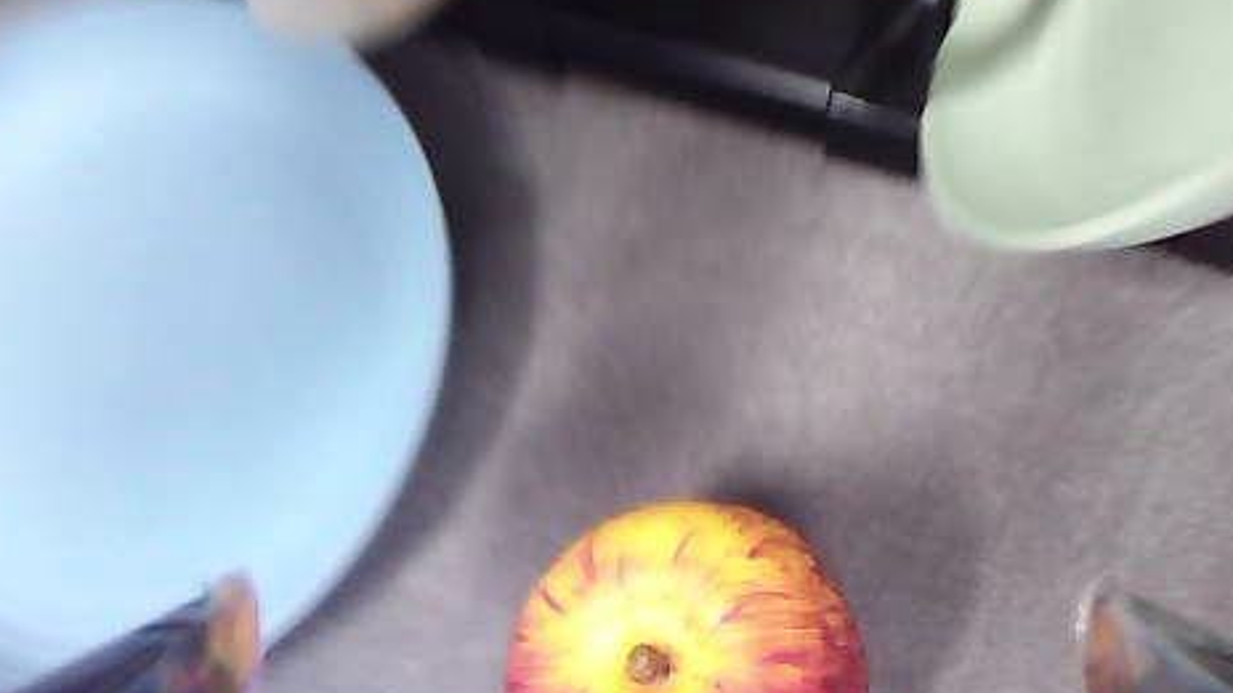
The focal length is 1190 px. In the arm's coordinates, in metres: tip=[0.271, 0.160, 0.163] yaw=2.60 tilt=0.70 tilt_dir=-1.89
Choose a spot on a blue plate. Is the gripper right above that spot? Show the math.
Blue plate: pixel (102, 322)
Going straight down, the gripper lands at: (762, 673)
Error right in the image ≈ -0.189 m
Error up in the image ≈ 0.100 m
Image right, in the arm's axes = (cos(yaw), sin(yaw)) = (cos(2.60), sin(2.60)) = (-0.857, 0.516)
Image up, in the arm's axes = (-sin(yaw), cos(yaw)) = (-0.516, -0.857)
Move = error right * image right + error up * image up = -0.189 * (-0.857, 0.516) + 0.100 * (-0.516, -0.857) = (0.110, -0.183) m
Target = tip + move = (0.271, 0.160) + (0.110, -0.183) = (0.381, -0.023) m
Distance to move = sqrt(0.110^2 + (-0.183)^2) = 0.214 m
Lined up (within 0.02 m)? 0.214 >= 0.02, so no
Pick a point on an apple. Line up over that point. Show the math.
Apple: pixel (689, 675)
Going straight down, the gripper lands at: (762, 673)
Error right in the image ≈ -0.014 m
Error up in the image ≈ 0.000 m
Image right, in the arm's axes = (cos(yaw), sin(yaw)) = (cos(2.60), sin(2.60)) = (-0.857, 0.516)
Image up, in the arm's axes = (-sin(yaw), cos(yaw)) = (-0.516, -0.857)
Move = error right * image right + error up * image up = -0.014 * (-0.857, 0.516) + 0.000 * (-0.516, -0.857) = (0.012, -0.007) m
Target = tip + move = (0.271, 0.160) + (0.012, -0.007) = (0.283, 0.153) m
Distance to move = sqrt(0.012^2 + (-0.007)^2) = 0.014 m
Lined up before moving (within 0.02 m)? 0.014 < 0.02, so yes
